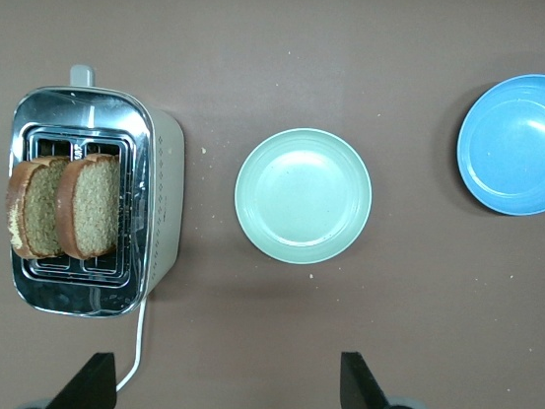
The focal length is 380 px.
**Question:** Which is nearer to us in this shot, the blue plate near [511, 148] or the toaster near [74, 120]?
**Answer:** the toaster

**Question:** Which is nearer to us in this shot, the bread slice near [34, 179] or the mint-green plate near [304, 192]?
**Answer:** the bread slice

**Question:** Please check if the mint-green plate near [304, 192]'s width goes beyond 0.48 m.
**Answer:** nope

